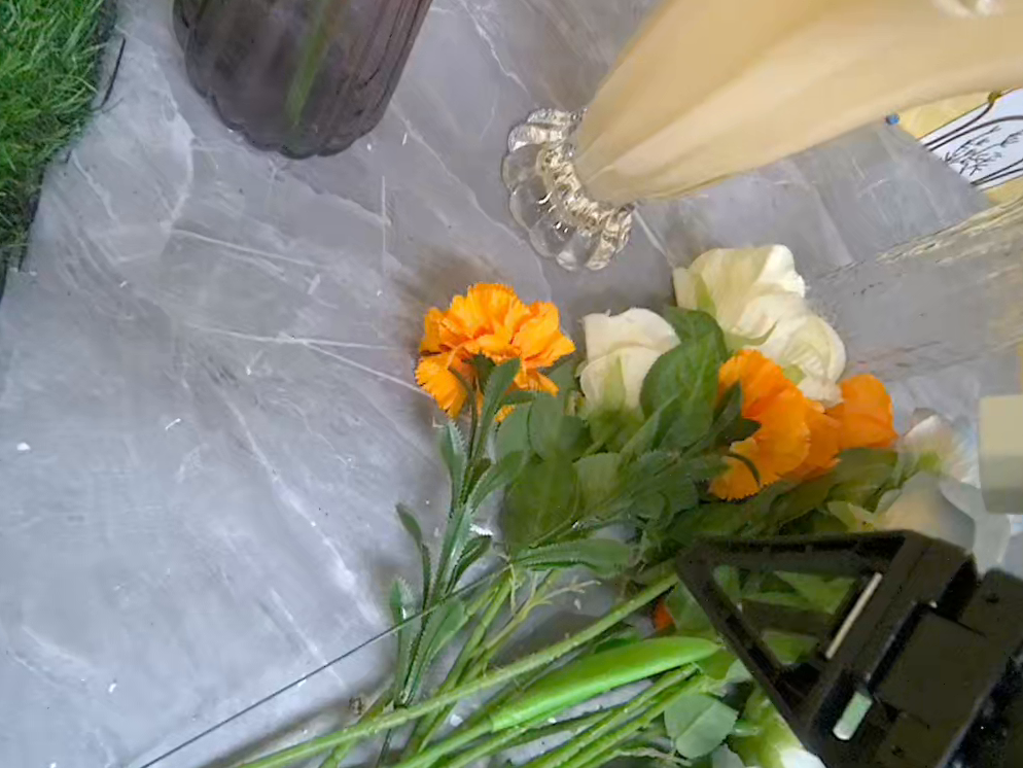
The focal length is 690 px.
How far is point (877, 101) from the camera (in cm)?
26.1
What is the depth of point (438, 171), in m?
0.37
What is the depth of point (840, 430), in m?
0.41
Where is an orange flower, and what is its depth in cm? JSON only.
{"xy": [491, 325], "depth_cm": 31.3}
